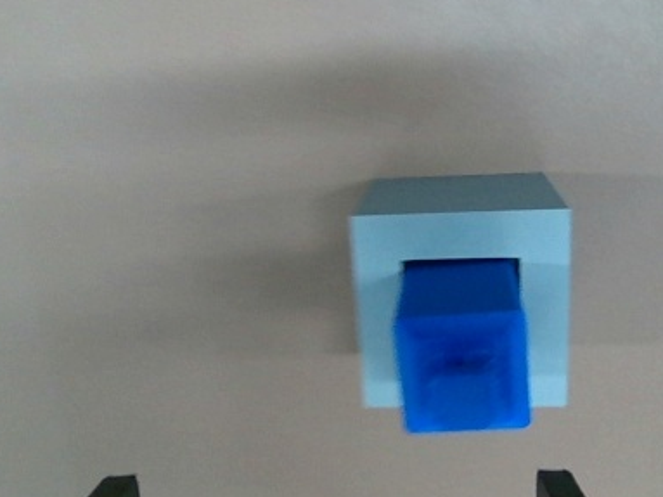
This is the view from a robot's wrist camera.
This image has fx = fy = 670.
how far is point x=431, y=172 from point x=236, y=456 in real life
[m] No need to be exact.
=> 0.21
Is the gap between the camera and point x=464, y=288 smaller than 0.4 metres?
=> Yes
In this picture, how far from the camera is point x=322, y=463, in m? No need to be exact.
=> 0.41
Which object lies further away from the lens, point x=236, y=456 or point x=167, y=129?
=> point x=236, y=456
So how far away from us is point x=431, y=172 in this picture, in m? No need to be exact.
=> 0.35
